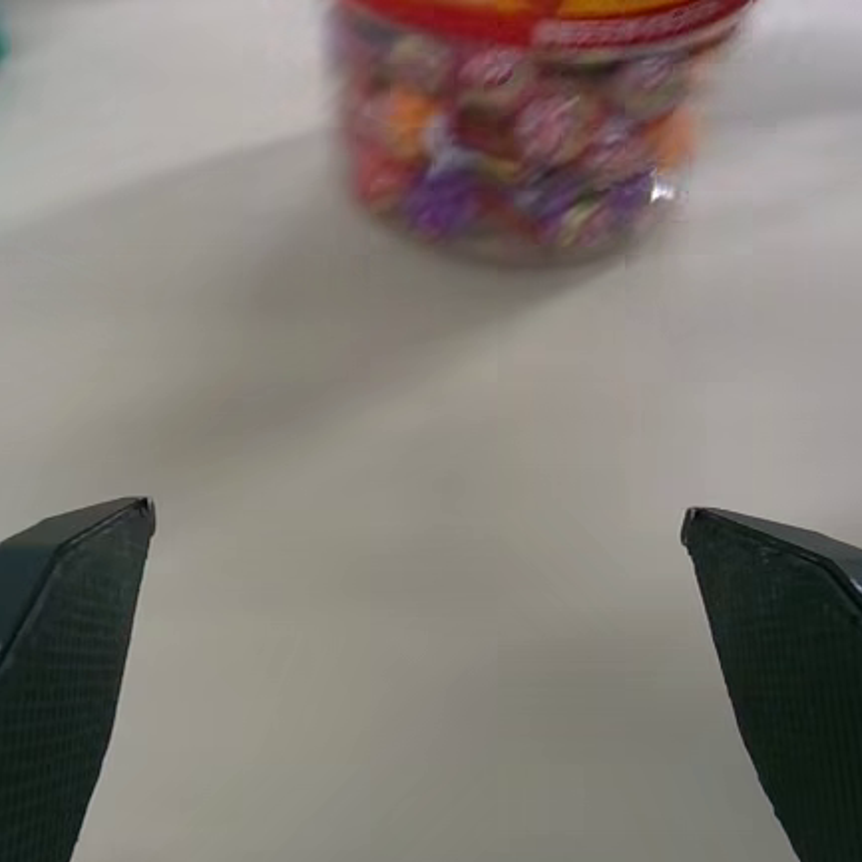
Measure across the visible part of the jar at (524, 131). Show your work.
Actual span ≈ 10.7 cm
Edge pixels: (339, 131), (697, 131)
Span in pixels = 697 - 339 = 358 px
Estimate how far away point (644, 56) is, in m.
0.189
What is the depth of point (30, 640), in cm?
6.6
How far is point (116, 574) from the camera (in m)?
0.090
